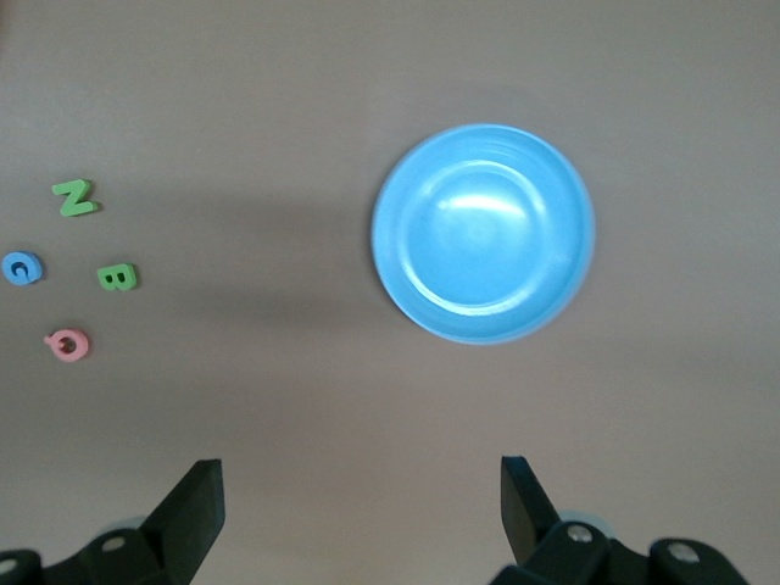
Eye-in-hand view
[INFO] fingertips to the blue plate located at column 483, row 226: 319 mm.
